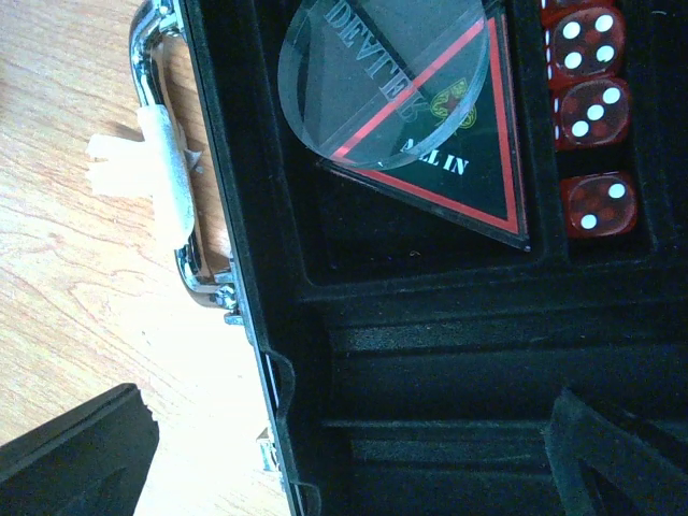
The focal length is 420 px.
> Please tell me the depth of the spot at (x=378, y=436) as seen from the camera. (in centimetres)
~15.4 centimetres
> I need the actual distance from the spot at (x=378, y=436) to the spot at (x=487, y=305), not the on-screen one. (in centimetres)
~6.4 centimetres
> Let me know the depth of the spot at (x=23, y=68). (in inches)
~7.1 inches
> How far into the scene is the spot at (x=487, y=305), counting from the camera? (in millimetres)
~131 millimetres
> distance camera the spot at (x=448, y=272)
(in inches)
~4.6 inches
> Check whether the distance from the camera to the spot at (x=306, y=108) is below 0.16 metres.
yes
